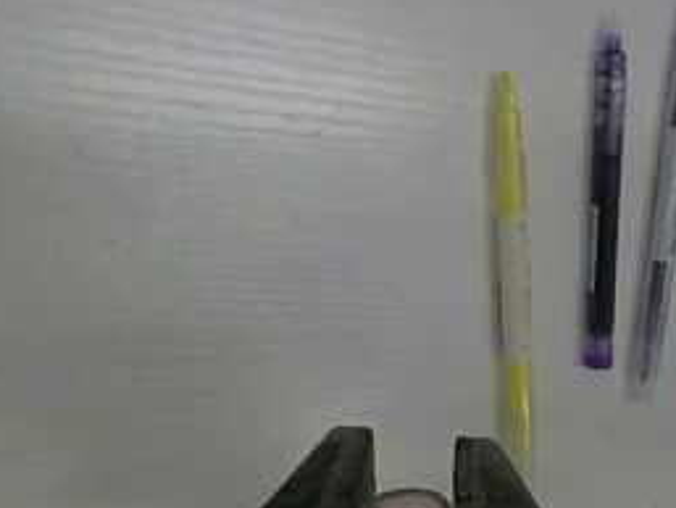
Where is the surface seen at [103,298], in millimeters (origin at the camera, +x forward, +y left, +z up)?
(279, 61, -12)

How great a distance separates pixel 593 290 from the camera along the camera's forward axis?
35.1 cm

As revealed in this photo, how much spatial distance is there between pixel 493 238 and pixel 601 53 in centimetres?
7.4

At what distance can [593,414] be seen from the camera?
1.190ft

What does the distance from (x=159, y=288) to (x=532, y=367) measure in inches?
5.25

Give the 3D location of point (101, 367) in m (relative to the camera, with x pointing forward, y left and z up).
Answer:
(0.281, 0.062, -0.031)

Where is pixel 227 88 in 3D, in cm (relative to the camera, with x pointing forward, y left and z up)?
(28.9, 2.9, 4.4)

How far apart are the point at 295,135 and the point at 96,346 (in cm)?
8.0

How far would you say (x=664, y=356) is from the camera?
37.5 centimetres

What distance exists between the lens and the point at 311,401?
310 millimetres

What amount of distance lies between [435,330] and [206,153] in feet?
0.304

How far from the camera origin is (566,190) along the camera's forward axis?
0.346 metres

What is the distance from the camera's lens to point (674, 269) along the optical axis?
365 millimetres

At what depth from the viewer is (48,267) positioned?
0.893 ft

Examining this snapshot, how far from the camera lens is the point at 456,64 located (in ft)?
1.052

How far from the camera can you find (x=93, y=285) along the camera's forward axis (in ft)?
0.911

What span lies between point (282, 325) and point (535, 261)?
94 mm

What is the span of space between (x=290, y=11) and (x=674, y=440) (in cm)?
21.7
